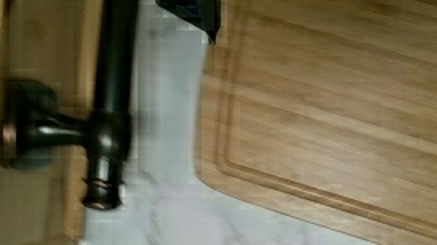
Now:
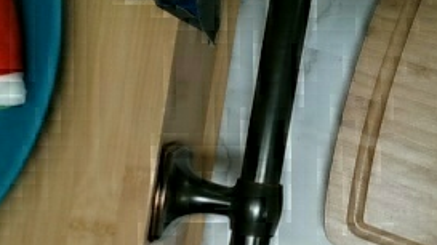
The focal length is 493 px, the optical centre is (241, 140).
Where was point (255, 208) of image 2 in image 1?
[104, 134]
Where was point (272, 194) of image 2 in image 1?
[122, 121]
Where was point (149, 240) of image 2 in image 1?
[1, 165]
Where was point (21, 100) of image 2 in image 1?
out of view
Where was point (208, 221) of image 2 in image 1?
hidden
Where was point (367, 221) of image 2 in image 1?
[231, 159]
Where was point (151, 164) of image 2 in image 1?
out of view
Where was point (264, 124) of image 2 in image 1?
[110, 58]
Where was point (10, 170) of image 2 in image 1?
out of view
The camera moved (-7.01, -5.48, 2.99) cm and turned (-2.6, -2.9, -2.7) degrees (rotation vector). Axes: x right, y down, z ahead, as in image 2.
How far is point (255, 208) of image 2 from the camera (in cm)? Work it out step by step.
Same point in image 1: (104, 134)
Lens distortion: small
With the camera's turn undone = (104, 134) rotated by (2.6, 2.9, 2.7) degrees = (131, 106)
Disparity in x = 131 − 255 = -124 px
Pixels from centre = 131 − 241 = -110 px
Depth = (focal length × move right − pixels from centre × move ahead) ÷ disparity = (493 × (-7.01) − (-110) × 2.99) ÷ (-124) = (-3455.93 − (-328.9)) ÷ (-124) = -3127.03 ÷ (-124) = 25.2 cm
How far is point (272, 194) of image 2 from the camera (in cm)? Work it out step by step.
Same point in image 1: (122, 121)
Lens distortion: small
With the camera's turn undone = (122, 121) rotated by (2.6, 2.9, 2.7) degrees = (149, 94)
Disparity in x = 149 − 272 = -123 px
Pixels from centre = 149 − 241 = -92 px
Depth = (focal length × move right − pixels from centre × move ahead) ÷ disparity = (493 × (-7.01) − (-92) × 2.99) ÷ (-123) = (-3455.93 − (-275.08)) ÷ (-123) = -3180.85 ÷ (-123) = 25.9 cm
